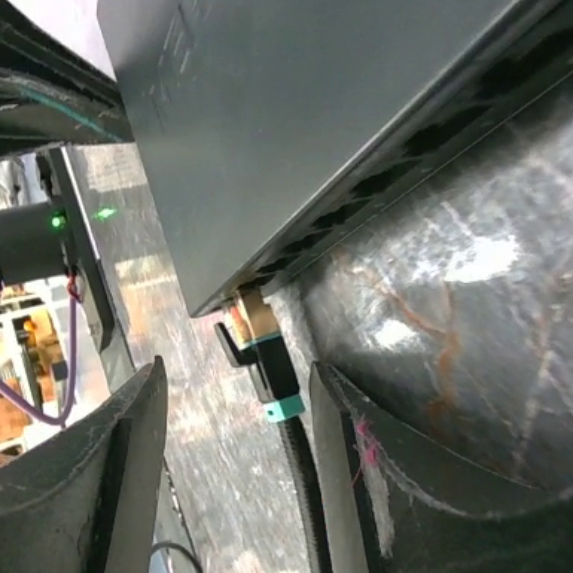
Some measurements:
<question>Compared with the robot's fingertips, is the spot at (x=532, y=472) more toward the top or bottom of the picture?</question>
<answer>bottom</answer>
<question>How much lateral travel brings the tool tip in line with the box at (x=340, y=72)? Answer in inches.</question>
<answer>0.5 in to the right</answer>
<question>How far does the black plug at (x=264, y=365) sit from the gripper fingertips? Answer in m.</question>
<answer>0.007 m</answer>
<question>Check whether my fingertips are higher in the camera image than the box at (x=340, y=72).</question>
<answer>no</answer>
